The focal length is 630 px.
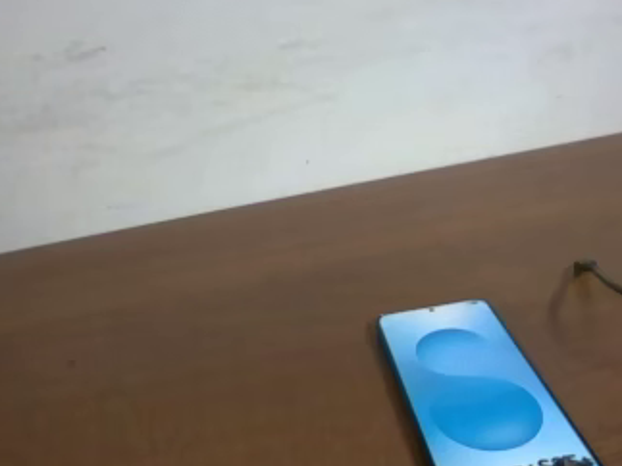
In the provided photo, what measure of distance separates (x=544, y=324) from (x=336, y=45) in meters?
0.318

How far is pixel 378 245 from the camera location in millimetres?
531

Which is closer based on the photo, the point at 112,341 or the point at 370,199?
the point at 112,341

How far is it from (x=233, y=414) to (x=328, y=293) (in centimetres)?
13.8

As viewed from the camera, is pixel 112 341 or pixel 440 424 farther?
pixel 112 341

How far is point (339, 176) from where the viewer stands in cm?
64.4

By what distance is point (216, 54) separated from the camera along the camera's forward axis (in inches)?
22.32

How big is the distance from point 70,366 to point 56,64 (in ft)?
0.895

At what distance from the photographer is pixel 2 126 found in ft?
1.795

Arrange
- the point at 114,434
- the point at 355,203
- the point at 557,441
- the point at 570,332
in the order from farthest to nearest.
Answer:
the point at 355,203 > the point at 570,332 > the point at 114,434 > the point at 557,441

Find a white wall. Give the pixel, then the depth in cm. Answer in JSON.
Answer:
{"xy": [220, 62], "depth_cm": 57.0}

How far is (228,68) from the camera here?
0.574 metres

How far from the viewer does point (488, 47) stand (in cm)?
62.4

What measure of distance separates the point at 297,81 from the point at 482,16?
0.183m

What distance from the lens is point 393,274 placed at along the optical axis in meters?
0.487

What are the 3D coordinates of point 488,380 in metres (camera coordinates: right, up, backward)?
(0.099, -0.083, -0.355)

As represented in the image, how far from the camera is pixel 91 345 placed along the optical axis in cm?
44.0

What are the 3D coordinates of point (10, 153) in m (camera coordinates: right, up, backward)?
(-0.276, 0.073, -0.558)
